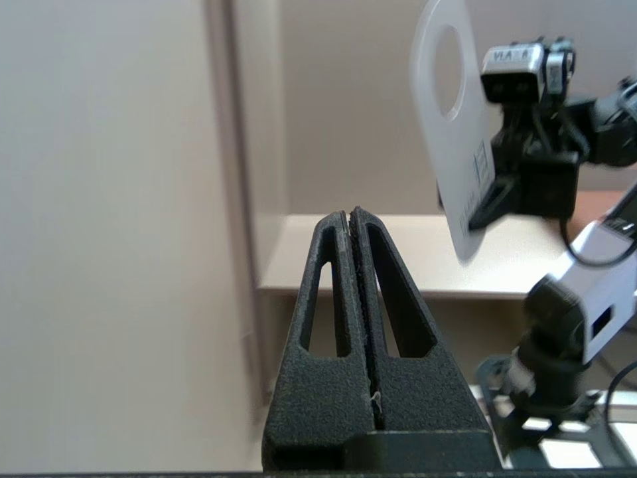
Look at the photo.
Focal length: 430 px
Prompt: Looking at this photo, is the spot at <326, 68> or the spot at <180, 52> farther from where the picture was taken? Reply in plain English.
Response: Of the pair the spot at <326, 68> and the spot at <180, 52>, the one farther out is the spot at <326, 68>.

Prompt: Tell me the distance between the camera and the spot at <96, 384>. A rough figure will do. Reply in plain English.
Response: From the lens, the spot at <96, 384> is about 0.40 m away.

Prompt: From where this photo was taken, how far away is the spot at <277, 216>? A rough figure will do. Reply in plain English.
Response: From the lens, the spot at <277, 216> is about 1.28 m away.

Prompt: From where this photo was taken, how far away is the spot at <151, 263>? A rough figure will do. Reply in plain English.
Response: The image puts the spot at <151, 263> at a depth of 0.52 m.

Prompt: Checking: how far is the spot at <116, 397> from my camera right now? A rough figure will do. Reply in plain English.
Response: The distance between the lens and the spot at <116, 397> is 0.43 m.

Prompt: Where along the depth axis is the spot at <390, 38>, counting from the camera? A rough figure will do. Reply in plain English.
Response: The spot at <390, 38> has a depth from the camera of 1.21 m.

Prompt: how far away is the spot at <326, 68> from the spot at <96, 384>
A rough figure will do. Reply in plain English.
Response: The spot at <326, 68> lies at a distance from the spot at <96, 384> of about 1.09 m.

